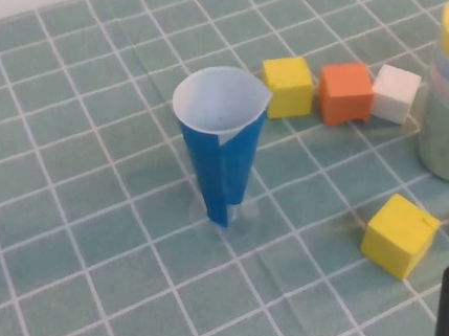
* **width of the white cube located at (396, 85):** 3.3cm
